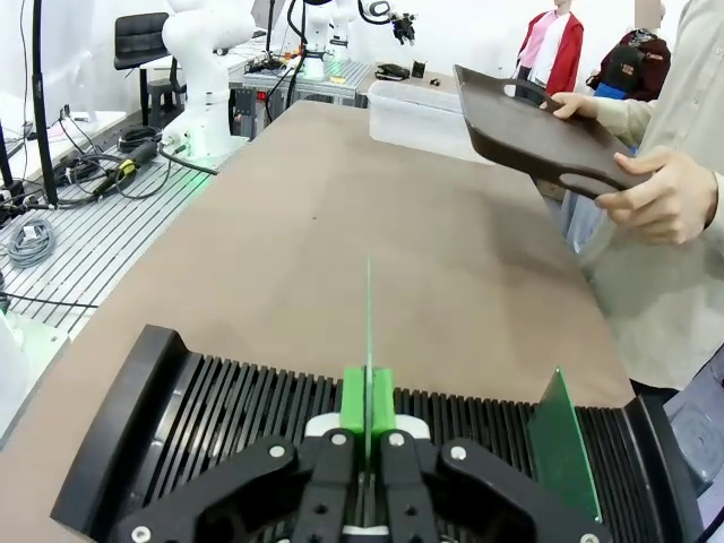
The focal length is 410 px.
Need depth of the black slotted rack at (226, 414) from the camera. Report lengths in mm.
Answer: 278 millimetres
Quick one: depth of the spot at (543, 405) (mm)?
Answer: 282 millimetres
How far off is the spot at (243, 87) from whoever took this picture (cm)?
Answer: 186.5 centimetres
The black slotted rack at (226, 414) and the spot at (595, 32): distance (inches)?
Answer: 143.3 inches
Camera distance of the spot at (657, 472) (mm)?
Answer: 259 millimetres
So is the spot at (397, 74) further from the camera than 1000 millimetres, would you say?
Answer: Yes
